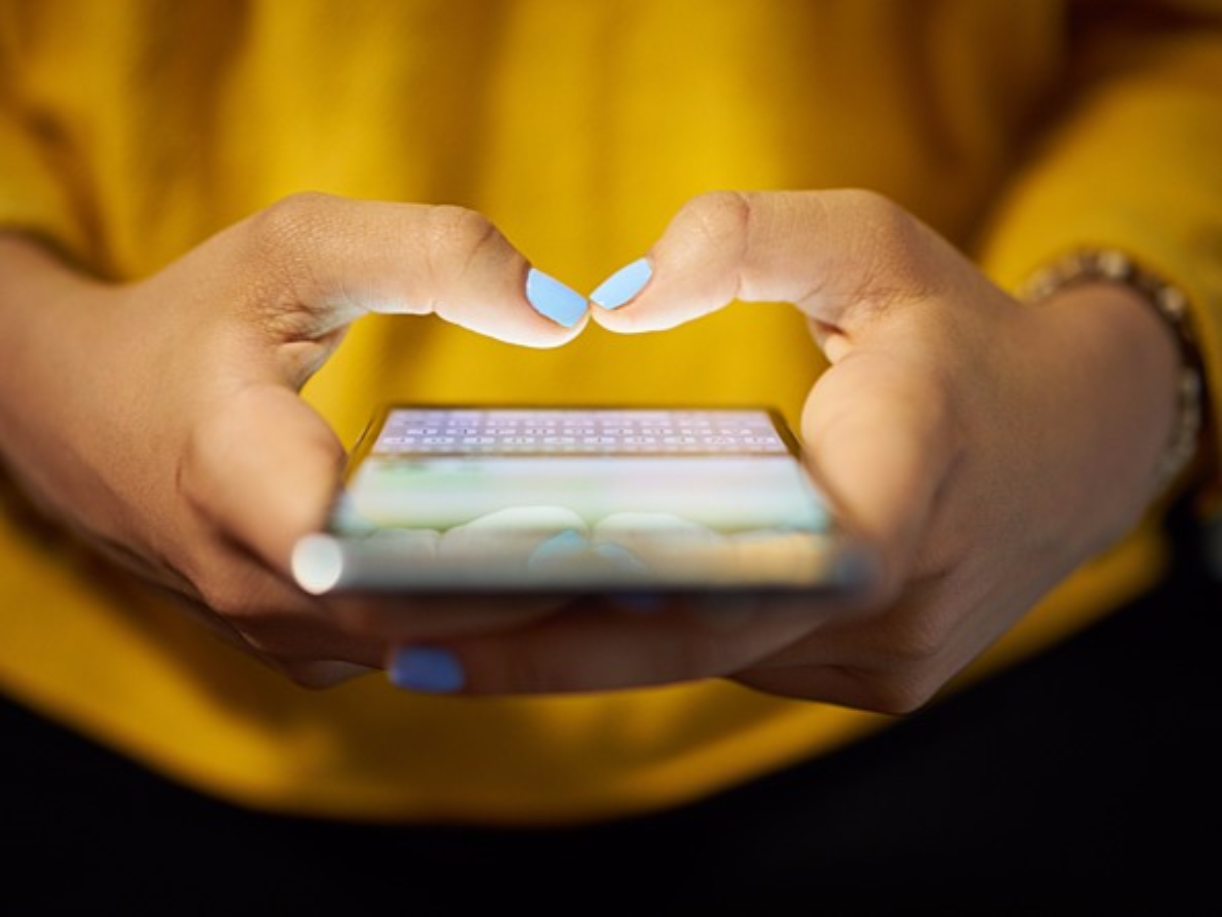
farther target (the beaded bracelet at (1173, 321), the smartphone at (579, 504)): beaded bracelet
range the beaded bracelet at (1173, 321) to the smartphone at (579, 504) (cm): 14.2
